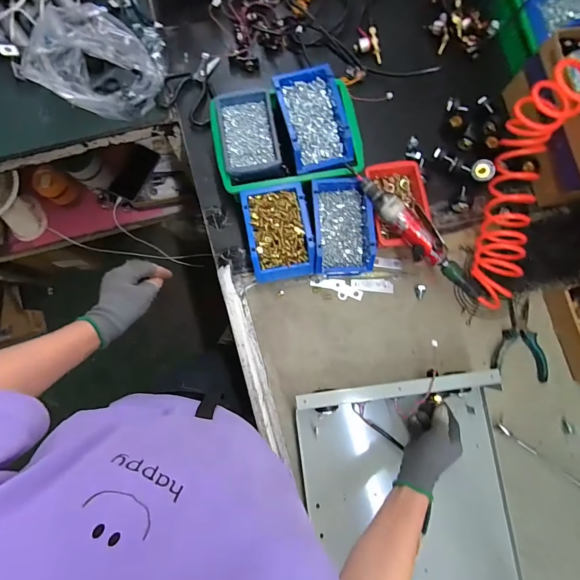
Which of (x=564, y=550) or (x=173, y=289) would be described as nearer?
(x=564, y=550)

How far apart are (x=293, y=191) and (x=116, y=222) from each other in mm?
644

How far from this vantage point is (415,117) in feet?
2.274

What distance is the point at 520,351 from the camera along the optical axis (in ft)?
2.010

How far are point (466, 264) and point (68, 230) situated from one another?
3.434 feet

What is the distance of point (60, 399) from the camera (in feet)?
3.947

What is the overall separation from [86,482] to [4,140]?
727 millimetres

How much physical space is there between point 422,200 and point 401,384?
318 mm

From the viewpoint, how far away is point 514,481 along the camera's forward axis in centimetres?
58.1

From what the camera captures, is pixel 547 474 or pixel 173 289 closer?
pixel 547 474

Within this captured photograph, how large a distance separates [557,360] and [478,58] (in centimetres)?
59.6

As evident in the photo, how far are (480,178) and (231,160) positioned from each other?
1.459 feet

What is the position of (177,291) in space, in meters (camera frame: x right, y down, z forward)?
(-0.400, 0.004, 1.241)

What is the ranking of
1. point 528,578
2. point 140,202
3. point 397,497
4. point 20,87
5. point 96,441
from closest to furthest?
point 96,441
point 397,497
point 528,578
point 20,87
point 140,202

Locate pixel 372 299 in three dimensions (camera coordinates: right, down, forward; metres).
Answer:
(0.151, 0.018, 0.639)

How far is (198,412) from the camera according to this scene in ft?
1.522

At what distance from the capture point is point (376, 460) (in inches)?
22.93

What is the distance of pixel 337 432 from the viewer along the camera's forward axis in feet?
1.918

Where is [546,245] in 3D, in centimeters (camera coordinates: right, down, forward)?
(49.0, -8.4, 66.6)

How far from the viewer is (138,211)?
39.83 inches

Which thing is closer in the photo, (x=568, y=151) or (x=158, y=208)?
(x=568, y=151)

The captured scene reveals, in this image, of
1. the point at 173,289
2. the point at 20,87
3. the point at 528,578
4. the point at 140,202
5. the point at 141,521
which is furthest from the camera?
the point at 173,289

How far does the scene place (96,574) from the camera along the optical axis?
174 millimetres
